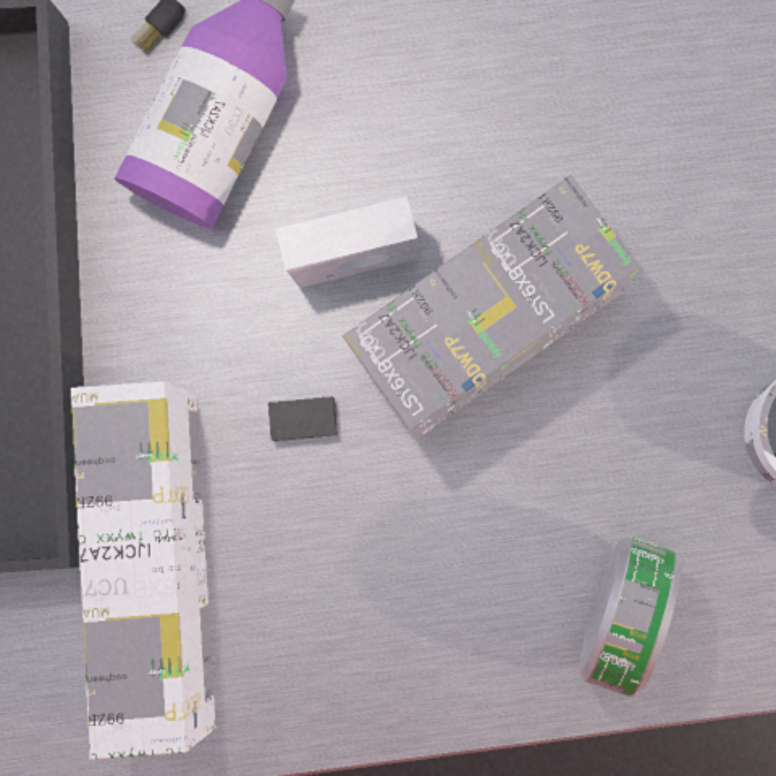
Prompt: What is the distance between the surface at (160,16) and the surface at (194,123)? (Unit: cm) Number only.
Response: 9.8

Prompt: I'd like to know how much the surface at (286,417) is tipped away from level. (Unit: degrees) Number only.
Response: 0

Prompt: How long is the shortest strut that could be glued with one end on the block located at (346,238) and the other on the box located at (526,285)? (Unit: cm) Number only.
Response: 2.4

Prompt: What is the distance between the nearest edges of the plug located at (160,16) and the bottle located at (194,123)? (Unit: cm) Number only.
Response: 2.4

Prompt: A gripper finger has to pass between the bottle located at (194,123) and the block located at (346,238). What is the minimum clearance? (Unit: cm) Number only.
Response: 4.1

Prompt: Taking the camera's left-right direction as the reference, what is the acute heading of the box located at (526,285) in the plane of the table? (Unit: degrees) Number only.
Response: 35

